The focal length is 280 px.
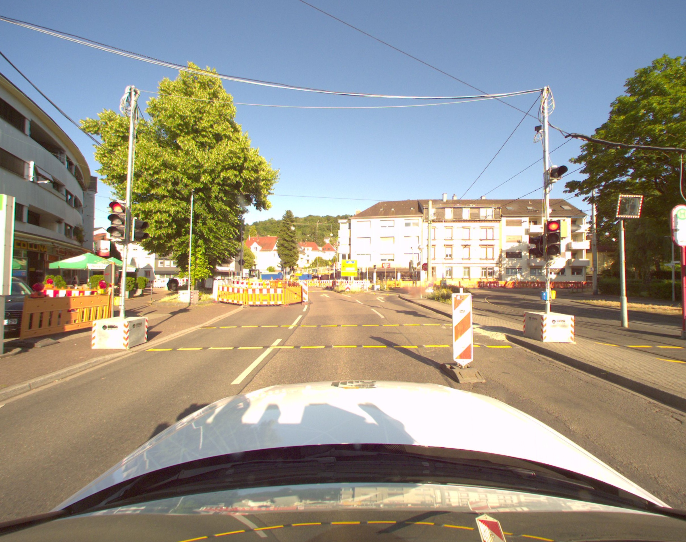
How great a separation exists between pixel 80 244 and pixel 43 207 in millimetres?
8848

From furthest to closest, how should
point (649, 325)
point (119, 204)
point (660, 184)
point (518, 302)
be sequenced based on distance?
point (518, 302), point (660, 184), point (649, 325), point (119, 204)

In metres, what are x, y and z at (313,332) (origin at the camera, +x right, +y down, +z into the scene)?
(-0.82, 1.73, 7.80)

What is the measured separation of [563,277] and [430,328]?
165ft

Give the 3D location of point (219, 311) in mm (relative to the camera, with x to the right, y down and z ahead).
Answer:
(-5728, 1876, 12936)

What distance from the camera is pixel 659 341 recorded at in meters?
6.89

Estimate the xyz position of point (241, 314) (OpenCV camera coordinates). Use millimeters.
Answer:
(-4496, 1914, 12353)

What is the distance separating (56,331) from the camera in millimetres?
7105

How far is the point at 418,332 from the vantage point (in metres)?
7.51

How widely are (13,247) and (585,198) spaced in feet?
75.6

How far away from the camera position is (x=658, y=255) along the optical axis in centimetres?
2223

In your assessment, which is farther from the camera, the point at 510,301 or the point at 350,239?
the point at 350,239

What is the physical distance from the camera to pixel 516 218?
1819 inches

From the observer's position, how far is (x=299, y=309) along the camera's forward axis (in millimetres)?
13430

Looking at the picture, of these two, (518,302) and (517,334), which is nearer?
(517,334)

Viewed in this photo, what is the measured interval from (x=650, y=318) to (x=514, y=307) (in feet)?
16.8

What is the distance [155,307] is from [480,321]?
47.7ft

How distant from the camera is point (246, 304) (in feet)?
50.3

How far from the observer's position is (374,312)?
38.8 feet

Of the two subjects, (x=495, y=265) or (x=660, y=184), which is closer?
(x=660, y=184)

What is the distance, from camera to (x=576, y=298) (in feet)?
71.4

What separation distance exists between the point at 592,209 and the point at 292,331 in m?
16.9

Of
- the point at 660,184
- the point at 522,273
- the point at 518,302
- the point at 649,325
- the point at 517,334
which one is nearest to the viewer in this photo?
the point at 517,334
